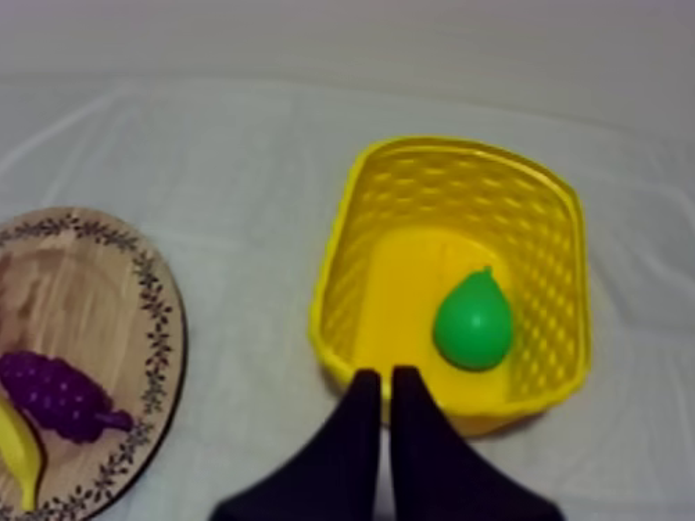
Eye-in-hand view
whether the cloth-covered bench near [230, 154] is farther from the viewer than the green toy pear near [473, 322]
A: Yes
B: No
A
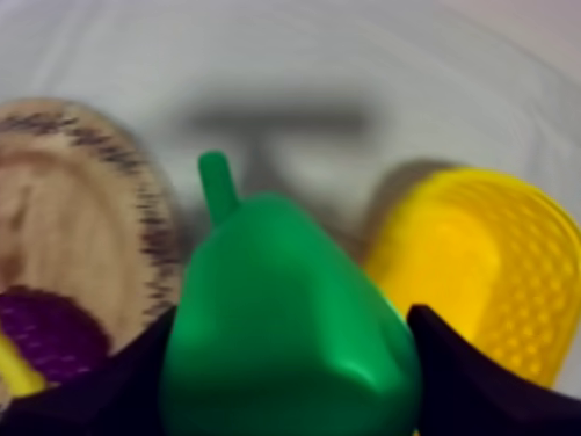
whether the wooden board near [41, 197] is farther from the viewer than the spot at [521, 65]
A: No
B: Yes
A
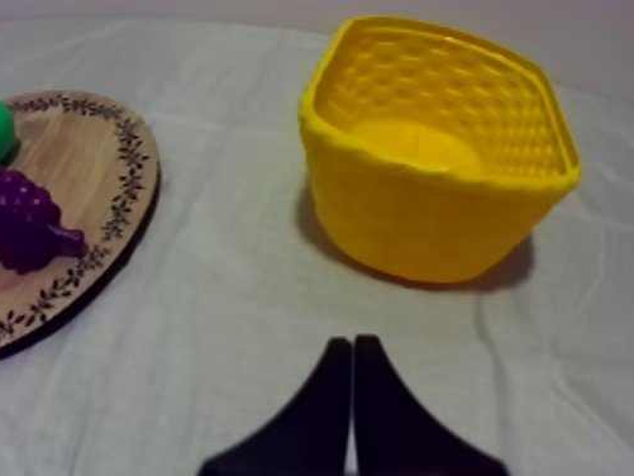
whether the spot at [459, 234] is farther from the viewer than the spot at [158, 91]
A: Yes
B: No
B
